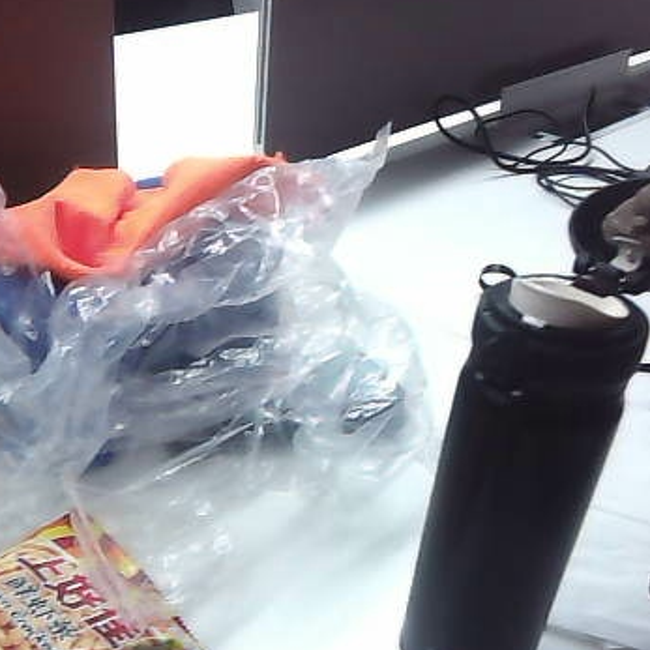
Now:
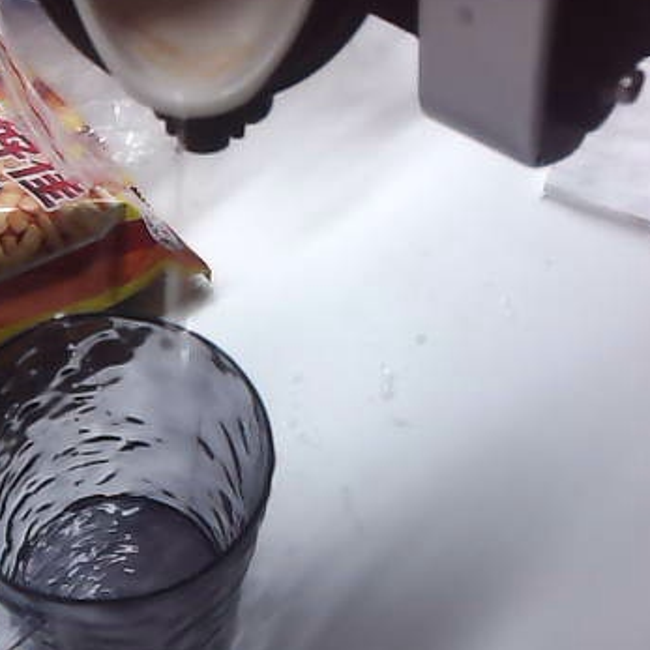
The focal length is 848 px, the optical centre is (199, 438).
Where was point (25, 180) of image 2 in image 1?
[97, 626]
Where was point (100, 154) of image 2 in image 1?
[152, 597]
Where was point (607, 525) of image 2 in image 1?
out of view
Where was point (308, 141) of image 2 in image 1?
[313, 571]
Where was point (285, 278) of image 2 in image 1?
out of view
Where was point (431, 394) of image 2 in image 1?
out of view
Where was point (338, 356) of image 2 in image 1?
out of view
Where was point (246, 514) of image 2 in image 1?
out of view
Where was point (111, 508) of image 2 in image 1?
out of view
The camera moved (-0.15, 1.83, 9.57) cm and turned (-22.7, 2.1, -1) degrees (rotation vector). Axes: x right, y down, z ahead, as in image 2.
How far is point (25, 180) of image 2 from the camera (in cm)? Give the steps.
In image 1: (97, 626)
Lens distortion: small
Without the rotation = (97, 626) rotated by (22.7, -2.1, 1) degrees = (66, 283)
Shift in y = 283 − 180 = 103 px
Pixels from centre = 283 − 438 = -155 px
Depth = (focal length × move down − pixels from centre × move ahead) ÷ shift = (848 × 1.83 − (-155) × 9.57) ÷ 103 = (1551.84 − (-1483.35)) ÷ 103 = 3035.19 ÷ 103 = 29.5 cm
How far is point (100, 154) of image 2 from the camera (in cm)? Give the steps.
In image 1: (152, 597)
Lens distortion: small
Without the rotation = (152, 597) rotated by (22.7, -2.1, 1) degrees = (120, 255)
Shift in y = 255 − 154 = 101 px
Pixels from centre = 255 − 438 = -183 px
Depth = (focal length × move down − pixels from centre × move ahead) ÷ shift = (848 × 1.83 − (-183) × 9.57) ÷ 101 = (1551.84 − (-1751.31)) ÷ 101 = 3303.15 ÷ 101 = 32.7 cm
